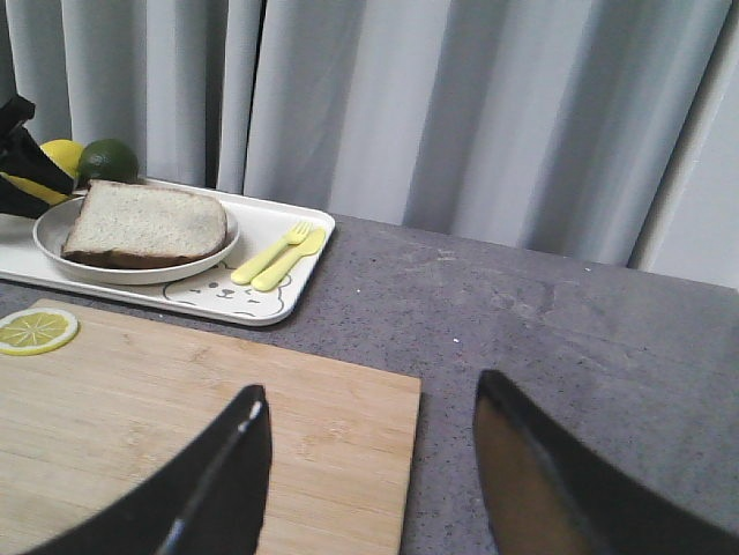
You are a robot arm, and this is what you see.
> Camera distance of the point at (363,264) in millimetres?
646 millimetres
> Of the point at (372,206) and the point at (274,532), is the latter farther from the camera? Yes or no?
no
> Is the point at (695,51) farther from the camera than the point at (457,130)? Yes or no?
no
> Is the point at (222,243) further back in the scene than the point at (687,187)? Yes or no?
no
> Distance, the point at (222,243) to the point at (695,51) in millimetres?
547 millimetres
